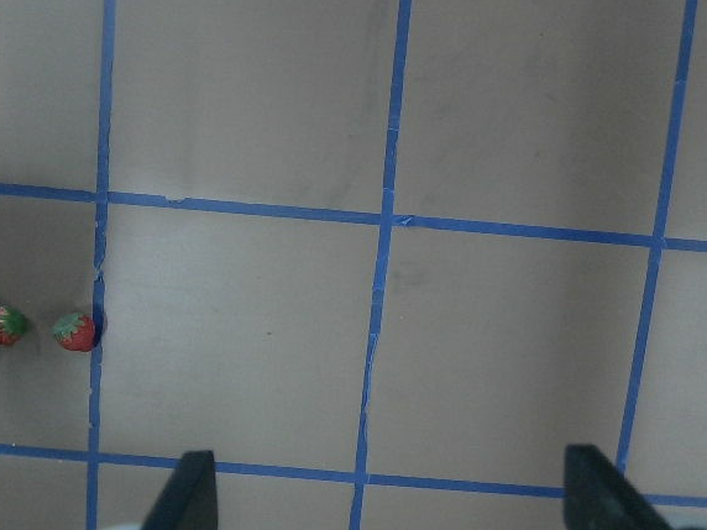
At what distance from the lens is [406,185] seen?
49.0 centimetres

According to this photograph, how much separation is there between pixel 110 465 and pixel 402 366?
0.281 metres

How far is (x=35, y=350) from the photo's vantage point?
50.4 cm

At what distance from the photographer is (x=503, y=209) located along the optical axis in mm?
495

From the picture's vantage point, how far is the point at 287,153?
483 millimetres

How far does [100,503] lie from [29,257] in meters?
0.235

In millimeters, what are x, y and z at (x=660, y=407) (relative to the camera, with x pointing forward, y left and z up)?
(527, -279, -129)

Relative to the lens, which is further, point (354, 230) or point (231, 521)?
point (231, 521)

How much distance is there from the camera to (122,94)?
472mm

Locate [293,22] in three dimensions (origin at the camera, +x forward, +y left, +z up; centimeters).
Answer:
(46.7, 4.9, 19.9)

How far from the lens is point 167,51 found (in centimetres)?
46.8

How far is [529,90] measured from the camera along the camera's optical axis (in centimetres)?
48.0

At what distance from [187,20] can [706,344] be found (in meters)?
0.529

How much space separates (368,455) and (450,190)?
25.0 centimetres

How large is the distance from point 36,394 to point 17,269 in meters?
0.114

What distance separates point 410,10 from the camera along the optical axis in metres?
0.468

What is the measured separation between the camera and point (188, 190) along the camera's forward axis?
48.6 centimetres

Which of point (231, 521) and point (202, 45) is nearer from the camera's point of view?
point (202, 45)

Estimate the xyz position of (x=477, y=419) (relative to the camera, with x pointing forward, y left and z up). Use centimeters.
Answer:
(52.4, -11.2, -14.0)

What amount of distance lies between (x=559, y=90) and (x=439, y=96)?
3.96 inches

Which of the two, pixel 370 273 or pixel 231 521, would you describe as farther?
pixel 231 521
